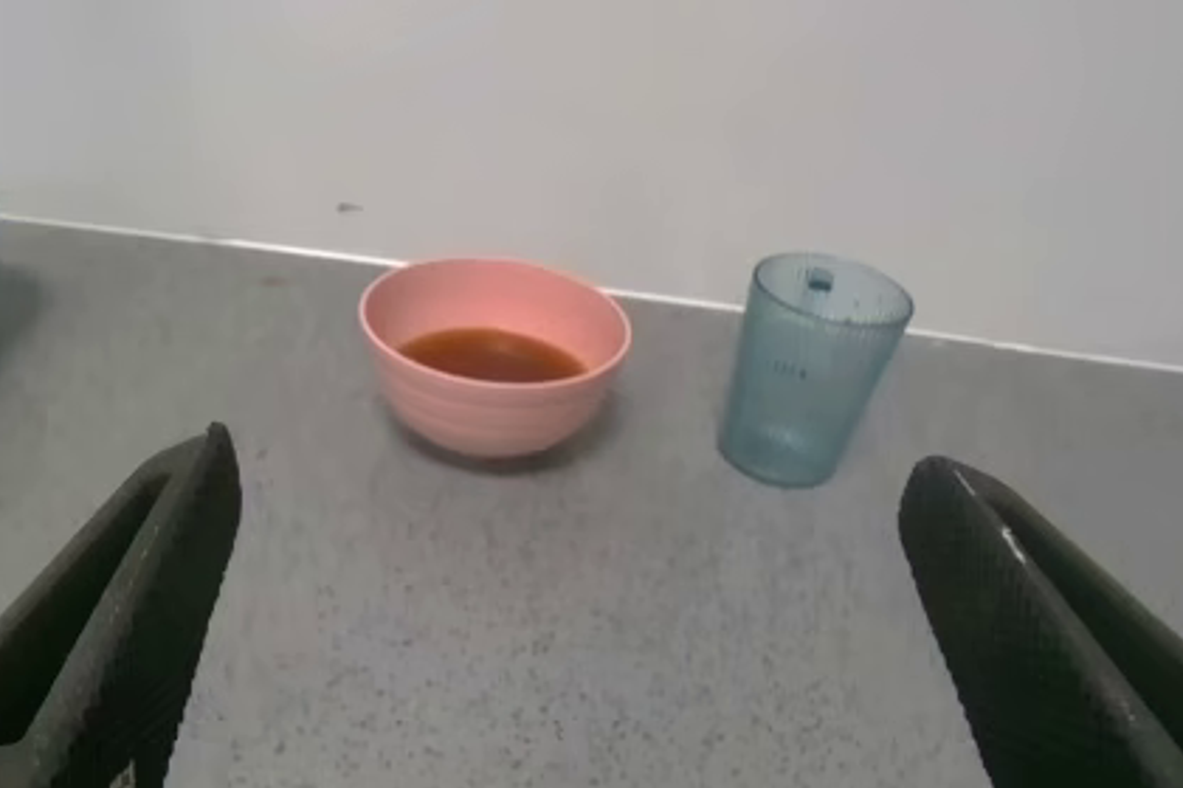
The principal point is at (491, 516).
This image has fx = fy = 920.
in camera coordinates (x right, y down, z forward), what is the position of the orange-red liquid? use cm.
(0.3, -9.8, 55.9)
position of the blue-grey cup wrt camera, x right, y down, z forward, units cm?
(16.5, -7.6, 46.9)
